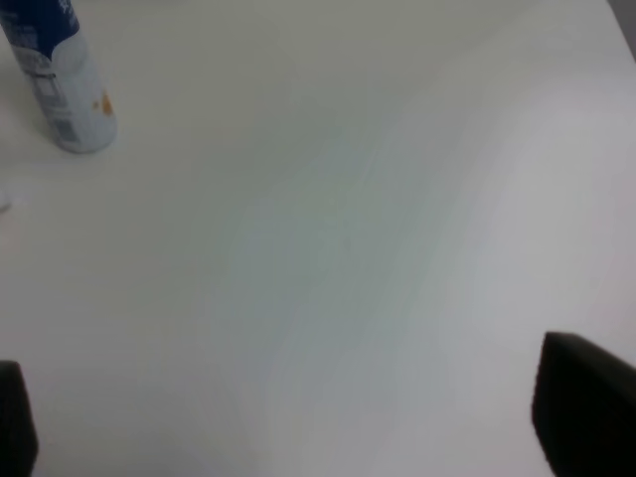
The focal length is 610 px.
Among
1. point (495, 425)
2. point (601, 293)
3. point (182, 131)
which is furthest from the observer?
point (182, 131)

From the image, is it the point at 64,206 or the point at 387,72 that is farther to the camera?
the point at 387,72

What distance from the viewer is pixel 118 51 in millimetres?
580

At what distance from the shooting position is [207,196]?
485 mm

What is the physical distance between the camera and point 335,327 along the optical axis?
0.422 m

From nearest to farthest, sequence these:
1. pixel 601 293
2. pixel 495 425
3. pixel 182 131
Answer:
pixel 495 425 < pixel 601 293 < pixel 182 131

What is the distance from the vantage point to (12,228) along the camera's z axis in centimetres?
46.2

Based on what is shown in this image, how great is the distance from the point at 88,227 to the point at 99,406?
0.475 feet

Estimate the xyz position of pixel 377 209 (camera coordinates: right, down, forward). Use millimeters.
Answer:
(42, -34, 483)

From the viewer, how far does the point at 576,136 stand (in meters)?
0.534

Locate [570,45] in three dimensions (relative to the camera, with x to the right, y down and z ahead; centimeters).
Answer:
(24.3, -20.3, 60.6)

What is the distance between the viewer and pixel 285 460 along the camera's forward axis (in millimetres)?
371

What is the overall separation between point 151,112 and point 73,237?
139 mm

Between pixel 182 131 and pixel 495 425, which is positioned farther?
pixel 182 131

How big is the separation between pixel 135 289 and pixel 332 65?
0.941 ft

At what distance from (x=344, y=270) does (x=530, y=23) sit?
1.175 feet

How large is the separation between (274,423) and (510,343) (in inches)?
6.65

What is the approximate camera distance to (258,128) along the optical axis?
1.735ft

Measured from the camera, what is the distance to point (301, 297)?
435 millimetres

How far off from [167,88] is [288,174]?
0.490 feet

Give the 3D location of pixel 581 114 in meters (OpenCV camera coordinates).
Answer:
(0.231, -0.122, 0.550)

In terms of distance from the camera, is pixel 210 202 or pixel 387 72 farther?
pixel 387 72

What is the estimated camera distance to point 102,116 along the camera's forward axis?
1.611 feet
